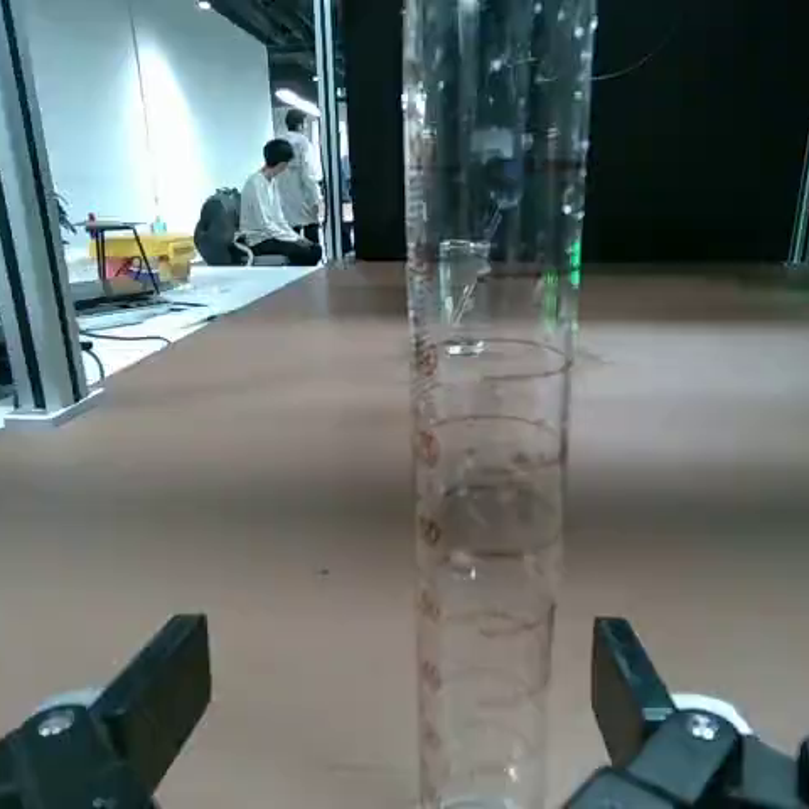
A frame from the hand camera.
Lining up the fingers on the cylinder at [494, 68] means moving them 1.7 centimeters right and 11.0 centimeters up.
